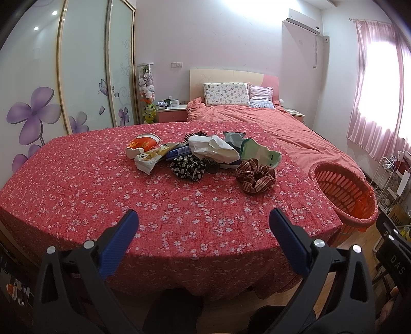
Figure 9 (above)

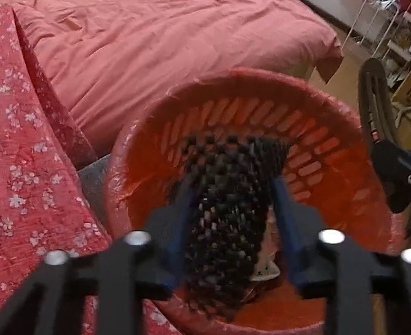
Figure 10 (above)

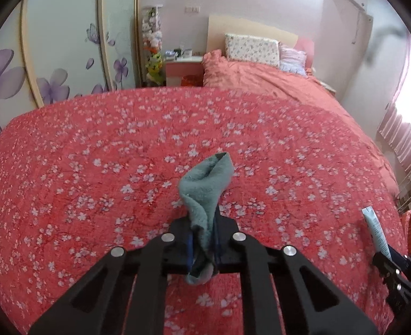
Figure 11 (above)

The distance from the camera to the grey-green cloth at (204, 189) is 10.1 cm.
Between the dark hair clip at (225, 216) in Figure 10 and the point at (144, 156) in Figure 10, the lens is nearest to the dark hair clip at (225, 216) in Figure 10.
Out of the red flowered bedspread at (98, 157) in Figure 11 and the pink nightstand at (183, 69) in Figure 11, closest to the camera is the red flowered bedspread.
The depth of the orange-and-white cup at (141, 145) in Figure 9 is 39.1 cm.
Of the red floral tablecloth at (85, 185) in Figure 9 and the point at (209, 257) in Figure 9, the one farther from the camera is the red floral tablecloth at (85, 185) in Figure 9.
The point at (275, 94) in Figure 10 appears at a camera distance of 29.9 cm.
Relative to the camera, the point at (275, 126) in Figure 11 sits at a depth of 24.2 cm.
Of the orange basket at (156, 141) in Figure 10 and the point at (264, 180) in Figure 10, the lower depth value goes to the point at (264, 180) in Figure 10.
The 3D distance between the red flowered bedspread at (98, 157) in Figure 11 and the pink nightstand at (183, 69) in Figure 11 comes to 170.1 cm.
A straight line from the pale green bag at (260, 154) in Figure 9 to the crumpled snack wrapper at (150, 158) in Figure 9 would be 25.4 cm long.
